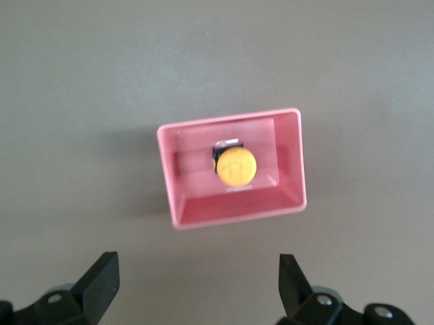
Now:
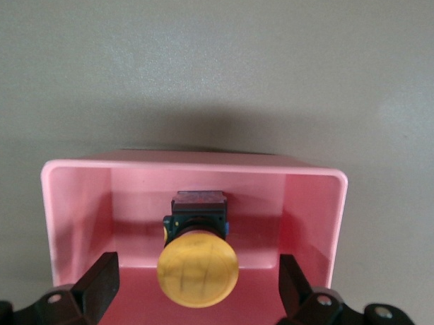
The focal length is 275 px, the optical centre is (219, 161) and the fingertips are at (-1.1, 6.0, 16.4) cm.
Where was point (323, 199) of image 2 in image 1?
[292, 128]
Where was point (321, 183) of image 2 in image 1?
[289, 118]
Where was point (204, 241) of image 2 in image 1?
[237, 150]
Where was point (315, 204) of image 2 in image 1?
[289, 132]
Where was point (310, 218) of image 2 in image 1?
[289, 141]
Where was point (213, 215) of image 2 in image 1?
[237, 144]
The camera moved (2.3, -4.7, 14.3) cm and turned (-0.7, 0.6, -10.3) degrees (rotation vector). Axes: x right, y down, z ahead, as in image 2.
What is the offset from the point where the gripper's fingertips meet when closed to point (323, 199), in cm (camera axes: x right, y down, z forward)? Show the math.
In image 1: (292, 128)
Lens distortion: small
Corrected for the turn = (292, 128) rotated by (0.7, -0.6, 10.3) degrees = (294, 138)
Parallax in y = 138 - 199 = -61 px
Pixels from centre = 138 - 161 = -23 px
Depth = (focal length · move down - pixels from centre · move ahead) / parallax = (275 · (-4.7) - (-23) · 14.3) / (-61) = (-1292.5 - (-328.9)) / (-61) = -963.6 / (-61) = 15.8 cm
Right of the camera = (x - centre x) · depth / focal length = (323 - 219) · 15.8 / 275 = 6.0 cm
Down from the camera = (y - centre y) · depth / focal length = (199 - 161) · 15.8 / 275 = 2.2 cm
From the fingertips = (right, down, depth) - fingertips = (6.0, 2.2, 15.8) - (-1.1, 6.0, 16.4) = (7.1, -3.8, -0.6) cm
Between the fingers? no
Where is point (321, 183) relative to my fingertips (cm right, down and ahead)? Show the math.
In image 1: (289, 118)
Lens distortion: small
Corrected for the turn = (289, 118) rotated by (0.7, -0.6, 10.3) degrees = (293, 128)
Parallax in y = 128 - 183 = -55 px
Pixels from centre = 128 - 161 = -33 px
Depth = (focal length · move down - pixels from centre · move ahead) / parallax = (275 · (-4.7) - (-33) · 14.3) / (-55) = (-1292.5 - (-471.9)) / (-55) = -820.6 / (-55) = 14.9 cm
Right of the camera = (x - centre x) · depth / focal length = (321 - 219) · 14.9 / 275 = 5.5 cm
Down from the camera = (y - centre y) · depth / focal length = (183 - 161) · 14.9 / 275 = 1.2 cm
From the fingertips = (right, down, depth) - fingertips = (5.5, 1.2, 14.9) - (-1.1, 6.0, 16.4) = (6.6, -4.8, -1.5) cm
Between the fingers? no
